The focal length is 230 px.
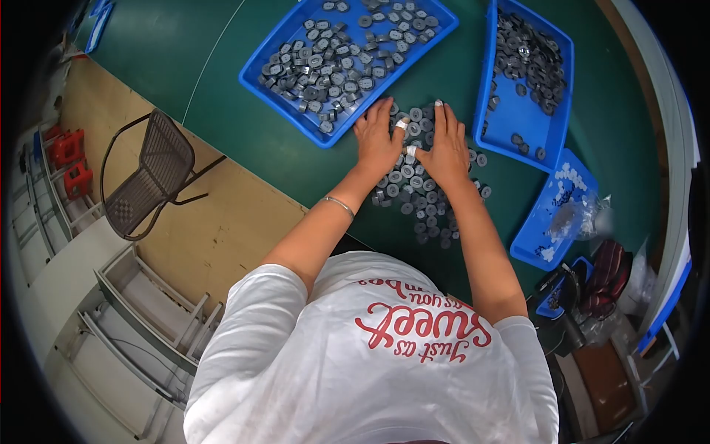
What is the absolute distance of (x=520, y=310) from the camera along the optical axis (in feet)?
0.884

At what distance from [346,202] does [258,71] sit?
33.0 cm

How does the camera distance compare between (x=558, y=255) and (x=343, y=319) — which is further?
(x=558, y=255)

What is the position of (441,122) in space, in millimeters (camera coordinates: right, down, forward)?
(145, -172, 359)

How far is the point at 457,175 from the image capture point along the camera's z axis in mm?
355

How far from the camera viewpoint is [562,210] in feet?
1.544

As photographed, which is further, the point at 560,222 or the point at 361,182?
the point at 560,222

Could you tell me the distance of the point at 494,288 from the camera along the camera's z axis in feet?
0.951

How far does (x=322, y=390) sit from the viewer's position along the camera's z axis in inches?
5.96

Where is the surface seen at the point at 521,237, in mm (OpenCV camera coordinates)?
(442, 48, 505)

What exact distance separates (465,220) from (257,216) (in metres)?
1.334

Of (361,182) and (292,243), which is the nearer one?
(292,243)

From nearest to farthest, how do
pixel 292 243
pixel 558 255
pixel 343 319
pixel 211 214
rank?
pixel 343 319, pixel 292 243, pixel 558 255, pixel 211 214

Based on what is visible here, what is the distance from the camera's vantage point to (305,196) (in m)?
0.511

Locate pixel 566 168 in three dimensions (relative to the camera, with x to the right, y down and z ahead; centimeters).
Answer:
(56.6, -14.0, 41.8)

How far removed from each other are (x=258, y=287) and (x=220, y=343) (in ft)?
0.299

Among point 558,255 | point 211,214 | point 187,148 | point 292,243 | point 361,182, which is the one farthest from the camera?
point 211,214

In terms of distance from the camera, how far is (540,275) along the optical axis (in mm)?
598

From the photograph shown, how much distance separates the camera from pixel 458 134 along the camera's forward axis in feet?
1.202

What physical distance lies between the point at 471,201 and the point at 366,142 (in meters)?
0.206

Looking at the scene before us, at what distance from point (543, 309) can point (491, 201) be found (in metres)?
0.622

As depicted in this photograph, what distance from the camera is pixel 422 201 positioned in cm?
48.4

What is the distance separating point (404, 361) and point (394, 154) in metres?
0.313
